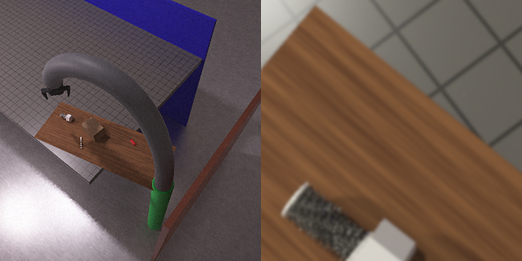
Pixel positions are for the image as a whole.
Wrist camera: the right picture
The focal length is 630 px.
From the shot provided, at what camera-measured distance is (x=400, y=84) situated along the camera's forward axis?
302mm

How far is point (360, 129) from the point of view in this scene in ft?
0.987

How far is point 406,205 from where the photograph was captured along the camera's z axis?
297 millimetres

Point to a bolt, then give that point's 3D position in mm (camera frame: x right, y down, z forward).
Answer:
[363,252], at (-12, 51, 265)

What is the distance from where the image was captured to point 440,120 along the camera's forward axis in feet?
0.986

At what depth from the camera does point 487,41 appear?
0.997ft

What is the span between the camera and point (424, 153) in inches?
11.78

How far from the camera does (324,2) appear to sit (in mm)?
307

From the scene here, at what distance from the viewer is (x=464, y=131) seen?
300 millimetres
